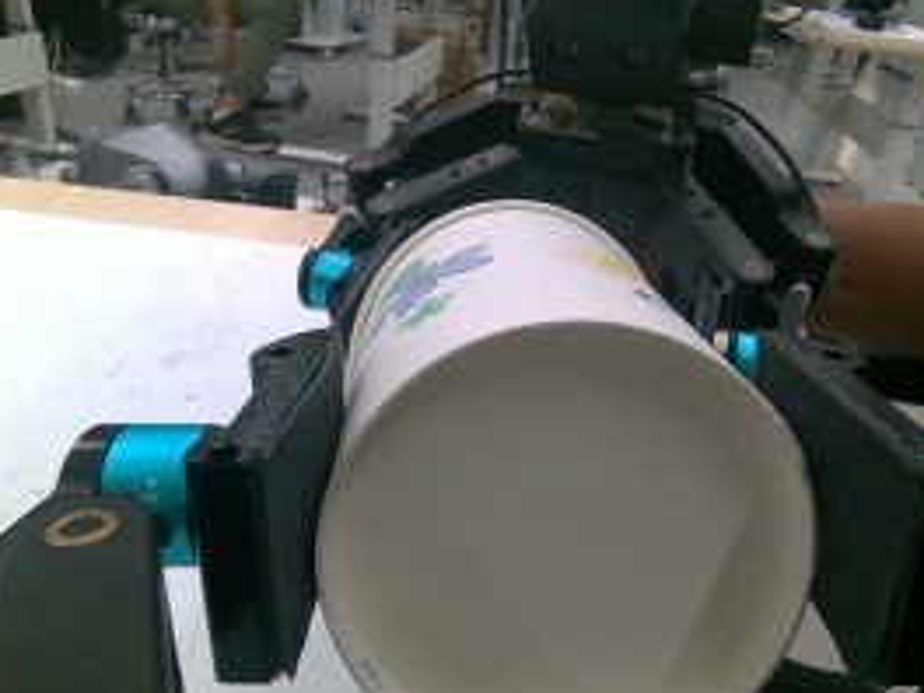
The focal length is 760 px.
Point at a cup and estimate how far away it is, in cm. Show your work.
Position in the image: (561, 551)
Edge pixels: (359, 679), (708, 346)
Size in pixels = √((708 - 359)² + (679 - 346)²) = 482 px
True size ≈ 5.3 cm
Distance from the camera = focal length × true size / size in pixels = 760 × 5.3 / 482 = 8.4 cm
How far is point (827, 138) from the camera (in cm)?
322.3
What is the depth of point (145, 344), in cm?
38.9
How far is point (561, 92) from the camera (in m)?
0.208
